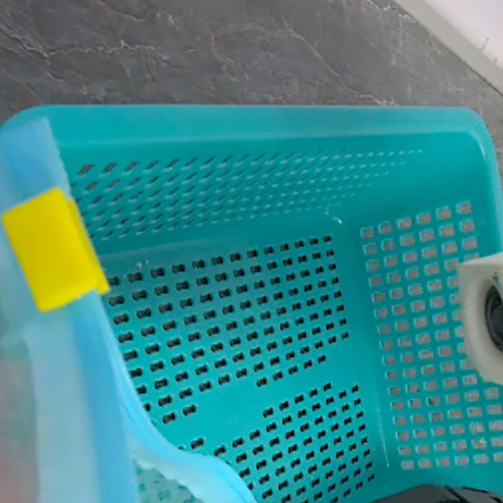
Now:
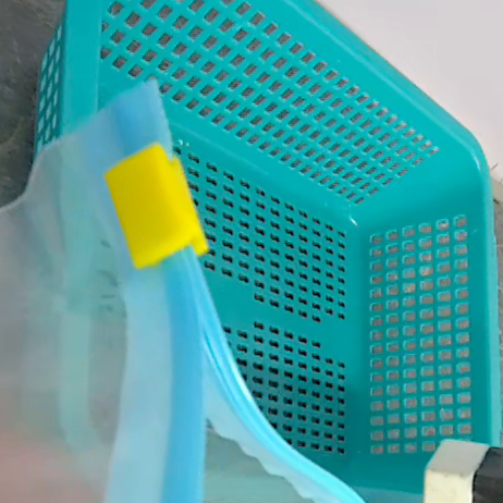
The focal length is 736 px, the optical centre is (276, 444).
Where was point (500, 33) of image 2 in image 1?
out of view
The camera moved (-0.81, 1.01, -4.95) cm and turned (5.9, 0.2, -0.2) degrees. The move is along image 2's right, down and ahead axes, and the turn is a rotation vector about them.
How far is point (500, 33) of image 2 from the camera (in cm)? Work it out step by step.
Same point in image 1: out of view, so can't triangulate
Depth ≈ 61.3 cm
